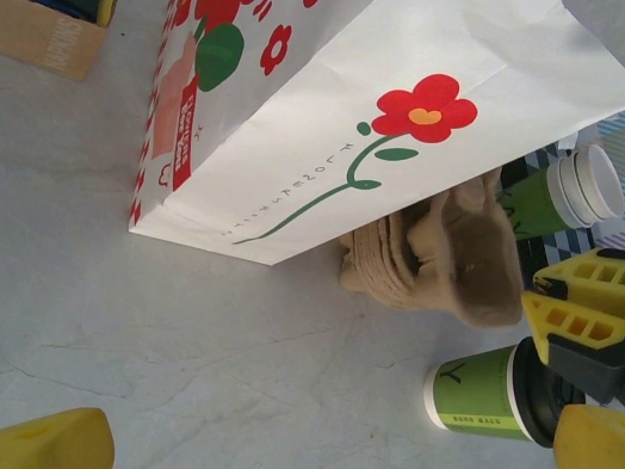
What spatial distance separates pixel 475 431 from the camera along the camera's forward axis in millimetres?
398

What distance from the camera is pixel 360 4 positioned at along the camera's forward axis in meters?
0.147

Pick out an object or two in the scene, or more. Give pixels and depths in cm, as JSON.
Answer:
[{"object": "white paper bag", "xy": [347, 110], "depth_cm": 18.9}]

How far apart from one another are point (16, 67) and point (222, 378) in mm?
235

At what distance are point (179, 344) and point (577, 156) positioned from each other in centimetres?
46.6

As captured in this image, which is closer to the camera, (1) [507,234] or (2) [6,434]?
(2) [6,434]

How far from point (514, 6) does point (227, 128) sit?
0.408 feet

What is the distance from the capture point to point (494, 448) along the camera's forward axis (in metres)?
0.479

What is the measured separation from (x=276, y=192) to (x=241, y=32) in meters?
0.078

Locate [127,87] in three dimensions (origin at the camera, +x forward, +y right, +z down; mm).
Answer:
(340, -131, -104)

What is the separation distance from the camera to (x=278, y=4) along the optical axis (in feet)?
0.654

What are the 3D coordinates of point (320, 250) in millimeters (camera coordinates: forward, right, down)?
(409, 7, 14)

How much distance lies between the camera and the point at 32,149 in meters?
0.287

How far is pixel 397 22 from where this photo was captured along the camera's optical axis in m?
0.149

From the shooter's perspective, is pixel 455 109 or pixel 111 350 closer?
pixel 455 109

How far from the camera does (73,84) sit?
1.036 ft

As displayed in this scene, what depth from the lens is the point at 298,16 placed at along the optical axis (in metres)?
0.181

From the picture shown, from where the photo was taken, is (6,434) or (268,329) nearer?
(6,434)
